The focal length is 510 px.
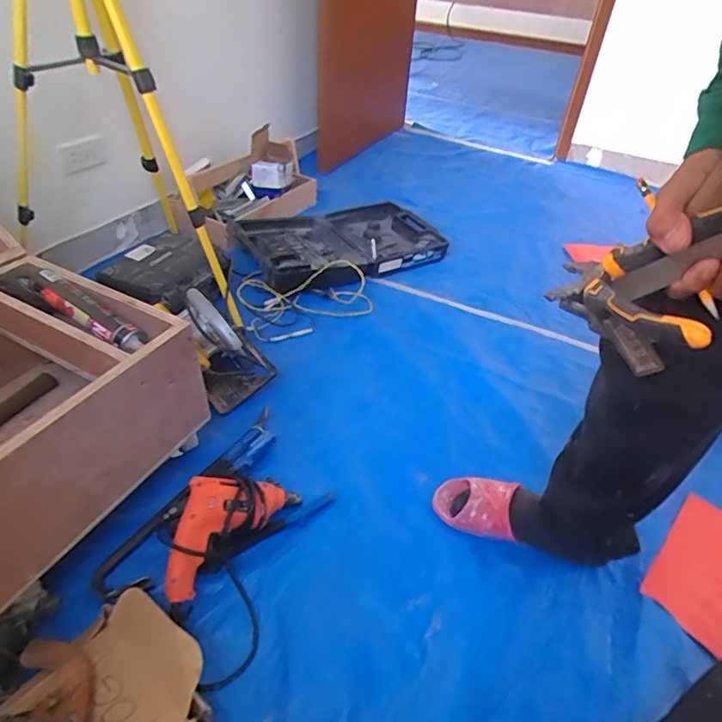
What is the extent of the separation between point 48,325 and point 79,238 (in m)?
0.703

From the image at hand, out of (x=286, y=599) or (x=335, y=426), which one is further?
(x=335, y=426)

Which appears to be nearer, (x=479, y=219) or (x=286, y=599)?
(x=286, y=599)

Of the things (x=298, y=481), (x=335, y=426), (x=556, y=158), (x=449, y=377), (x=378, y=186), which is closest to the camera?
(x=298, y=481)

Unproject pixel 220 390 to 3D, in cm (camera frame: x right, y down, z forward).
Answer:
(-29.4, 6.2, 106.3)

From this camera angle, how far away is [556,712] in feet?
2.261

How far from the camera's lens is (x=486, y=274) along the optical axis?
1508 millimetres

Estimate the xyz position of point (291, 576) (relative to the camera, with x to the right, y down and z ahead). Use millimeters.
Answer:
(-110, 344, 812)

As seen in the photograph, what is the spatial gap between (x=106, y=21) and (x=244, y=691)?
3.627 feet

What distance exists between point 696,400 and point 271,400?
2.504 ft

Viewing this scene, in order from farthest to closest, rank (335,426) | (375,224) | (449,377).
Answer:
(375,224) > (449,377) > (335,426)

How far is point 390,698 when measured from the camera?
690 mm

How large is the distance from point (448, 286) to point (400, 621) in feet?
3.038

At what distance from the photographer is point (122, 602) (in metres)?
0.670

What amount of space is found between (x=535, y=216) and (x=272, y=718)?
1.739 meters

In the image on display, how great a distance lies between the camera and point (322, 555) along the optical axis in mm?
845

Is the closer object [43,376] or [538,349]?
[43,376]

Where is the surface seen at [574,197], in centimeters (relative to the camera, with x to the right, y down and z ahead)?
(83.1, -63.7, 197.9)

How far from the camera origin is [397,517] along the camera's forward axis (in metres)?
0.906

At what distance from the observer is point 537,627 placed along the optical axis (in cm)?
77.1

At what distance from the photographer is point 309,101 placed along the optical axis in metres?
1.851

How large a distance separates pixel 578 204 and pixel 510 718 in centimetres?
177.3

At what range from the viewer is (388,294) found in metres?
1.379
